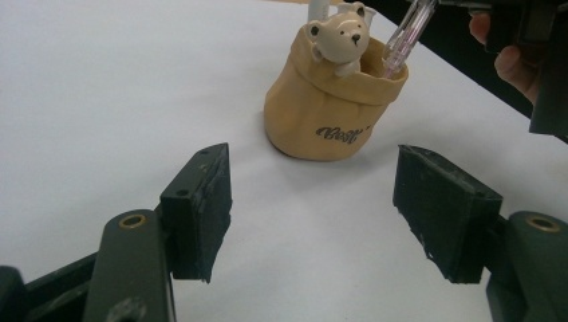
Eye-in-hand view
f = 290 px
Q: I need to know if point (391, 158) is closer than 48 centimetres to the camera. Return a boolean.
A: true
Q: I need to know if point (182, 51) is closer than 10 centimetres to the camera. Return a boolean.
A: false
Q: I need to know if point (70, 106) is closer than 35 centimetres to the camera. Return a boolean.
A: true
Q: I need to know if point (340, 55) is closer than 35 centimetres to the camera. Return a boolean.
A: true
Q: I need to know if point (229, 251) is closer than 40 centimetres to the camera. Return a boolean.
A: true
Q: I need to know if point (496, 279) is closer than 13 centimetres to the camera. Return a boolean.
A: true
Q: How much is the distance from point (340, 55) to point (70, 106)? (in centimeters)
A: 17.1 centimetres
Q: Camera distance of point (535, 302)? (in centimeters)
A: 5.0 centimetres
